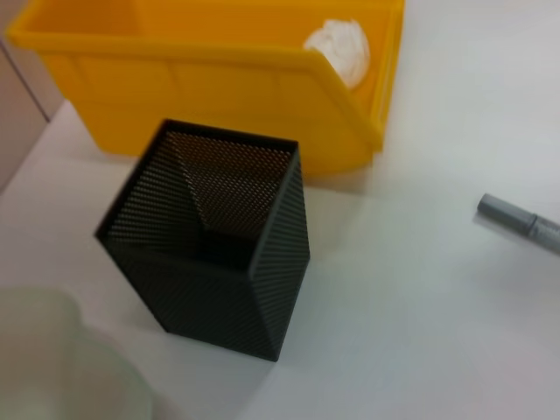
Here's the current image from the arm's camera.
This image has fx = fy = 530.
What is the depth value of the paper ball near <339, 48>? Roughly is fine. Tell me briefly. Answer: Looking through the camera, the paper ball near <339, 48> is about 0.37 m away.
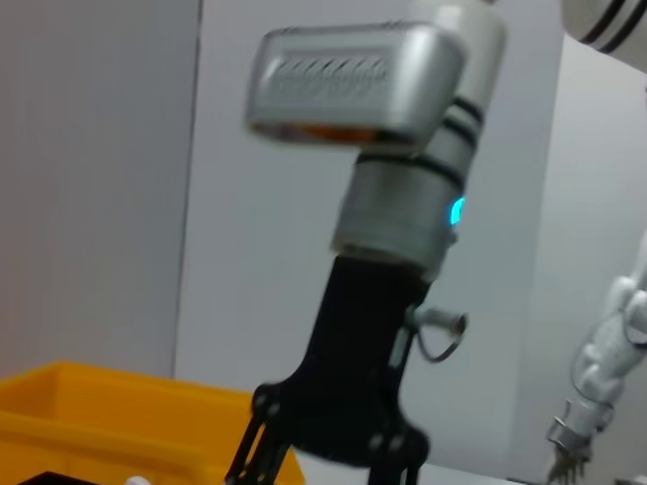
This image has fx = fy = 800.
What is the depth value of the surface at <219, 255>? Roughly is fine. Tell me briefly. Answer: Looking through the camera, the surface at <219, 255> is about 0.95 m away.
